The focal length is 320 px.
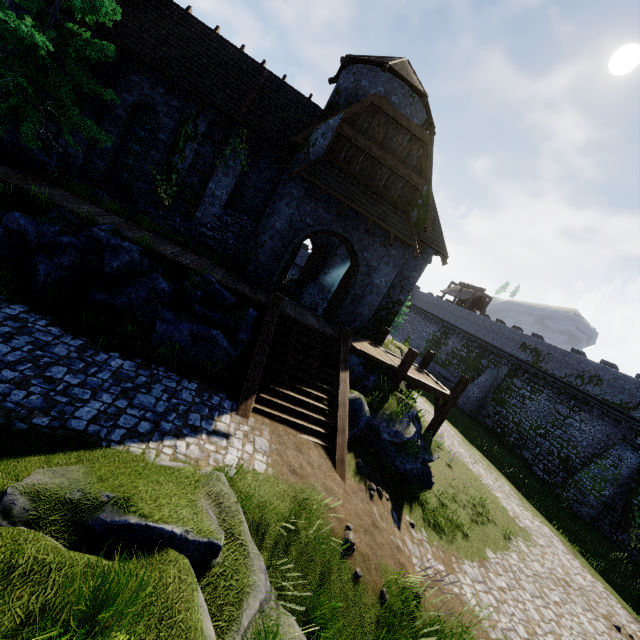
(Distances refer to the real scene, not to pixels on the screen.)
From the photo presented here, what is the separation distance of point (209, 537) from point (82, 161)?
16.3 metres

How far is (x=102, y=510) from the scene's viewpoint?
3.91 meters

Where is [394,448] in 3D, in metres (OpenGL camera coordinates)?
(2.75, -4.75, -11.82)

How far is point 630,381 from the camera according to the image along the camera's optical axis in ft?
77.6

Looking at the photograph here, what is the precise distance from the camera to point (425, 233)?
1747 centimetres

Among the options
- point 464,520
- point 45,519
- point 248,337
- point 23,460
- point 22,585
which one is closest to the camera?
point 22,585

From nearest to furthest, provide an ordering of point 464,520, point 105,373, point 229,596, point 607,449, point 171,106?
point 229,596, point 105,373, point 464,520, point 171,106, point 607,449

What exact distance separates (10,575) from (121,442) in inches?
97.3

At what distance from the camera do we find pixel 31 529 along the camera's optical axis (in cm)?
362

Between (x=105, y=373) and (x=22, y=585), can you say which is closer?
(x=22, y=585)

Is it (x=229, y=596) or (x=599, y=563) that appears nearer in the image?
(x=229, y=596)

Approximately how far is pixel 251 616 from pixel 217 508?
141 cm

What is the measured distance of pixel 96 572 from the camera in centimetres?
310

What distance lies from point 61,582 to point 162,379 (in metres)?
4.90

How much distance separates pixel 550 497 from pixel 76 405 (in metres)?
28.3

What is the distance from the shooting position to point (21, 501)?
3.83 meters

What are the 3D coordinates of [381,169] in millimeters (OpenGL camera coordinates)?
(2595, 6349, -13500)

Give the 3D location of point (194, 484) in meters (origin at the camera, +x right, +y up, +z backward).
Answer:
(-2.01, -2.63, -5.11)

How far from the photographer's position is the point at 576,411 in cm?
2636

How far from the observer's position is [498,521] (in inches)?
573

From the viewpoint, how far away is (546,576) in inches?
489

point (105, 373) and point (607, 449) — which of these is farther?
point (607, 449)

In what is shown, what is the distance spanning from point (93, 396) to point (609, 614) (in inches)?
759
